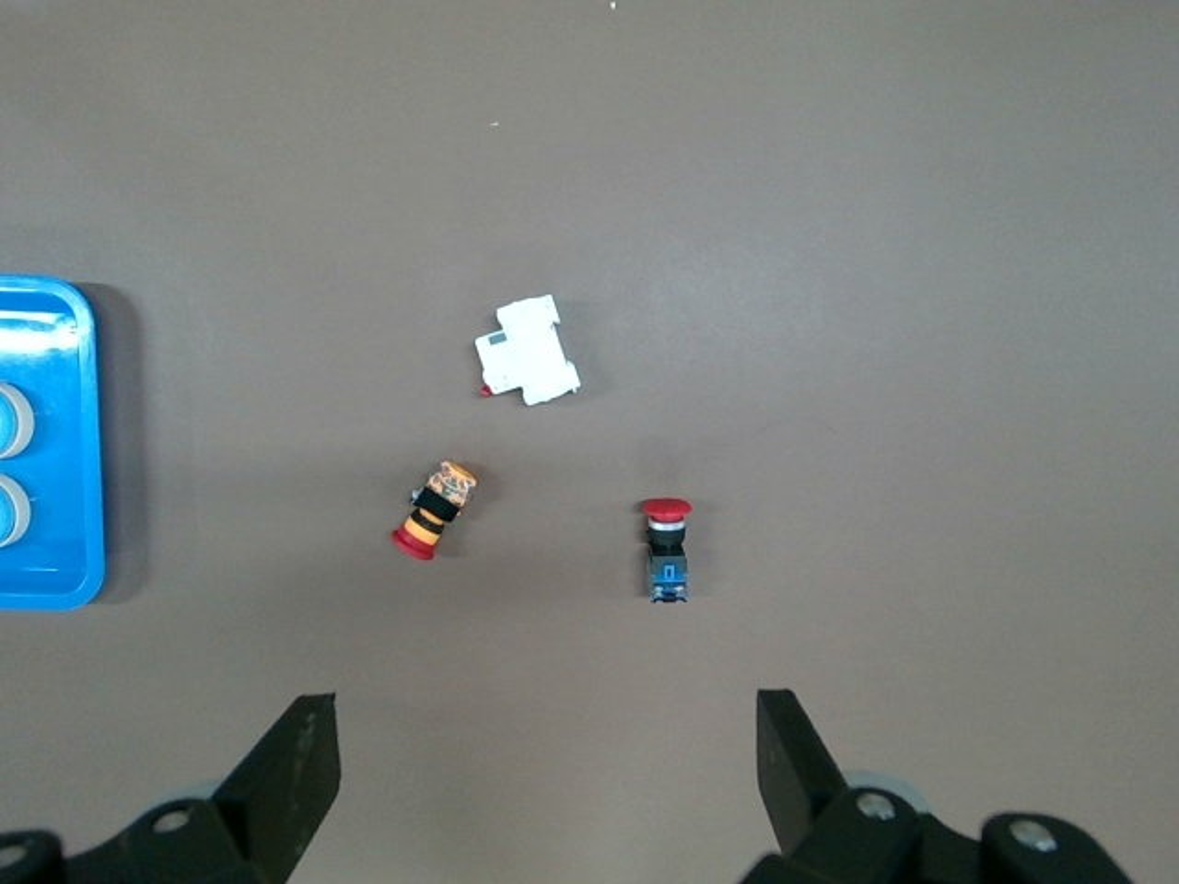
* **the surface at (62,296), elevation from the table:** 3.4 cm
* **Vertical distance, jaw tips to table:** 42.2 cm
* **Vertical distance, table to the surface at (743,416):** 0.0 cm
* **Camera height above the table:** 57.8 cm
